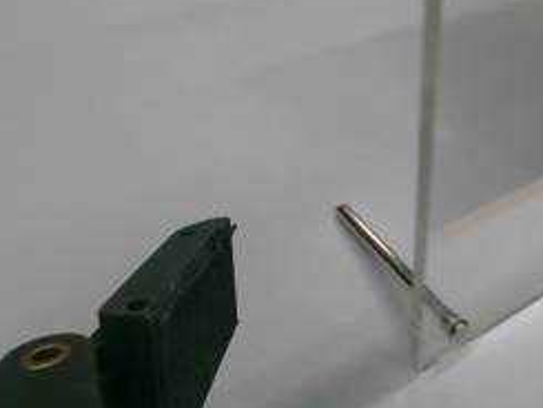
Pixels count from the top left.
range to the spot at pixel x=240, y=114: 23 centimeters
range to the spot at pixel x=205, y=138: 22 centimeters
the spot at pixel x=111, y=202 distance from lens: 20 centimeters
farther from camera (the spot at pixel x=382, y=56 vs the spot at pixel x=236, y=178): The spot at pixel x=382, y=56
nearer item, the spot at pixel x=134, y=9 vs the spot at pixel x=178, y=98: The spot at pixel x=178, y=98
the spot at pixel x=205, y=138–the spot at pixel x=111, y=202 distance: 5 centimeters
